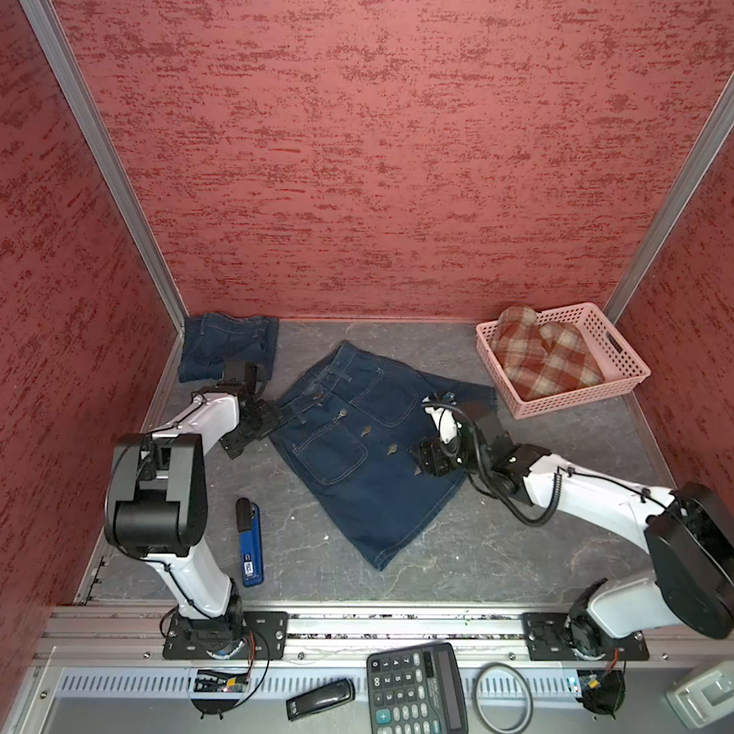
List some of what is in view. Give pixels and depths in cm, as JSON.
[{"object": "red cloth in basket", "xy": [526, 352], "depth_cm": 107.0}, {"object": "dark denim button skirt", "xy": [204, 333], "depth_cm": 113.5}]
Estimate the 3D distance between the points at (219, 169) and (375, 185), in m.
0.33
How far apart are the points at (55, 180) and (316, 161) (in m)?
0.47
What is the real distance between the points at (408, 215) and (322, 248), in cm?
22.8
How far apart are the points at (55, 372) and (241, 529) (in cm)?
43.0
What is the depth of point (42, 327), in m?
0.75
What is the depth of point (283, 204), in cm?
99.1
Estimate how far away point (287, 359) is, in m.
1.15
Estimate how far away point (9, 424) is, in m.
0.68
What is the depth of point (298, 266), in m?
1.13
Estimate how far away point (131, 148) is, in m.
0.91
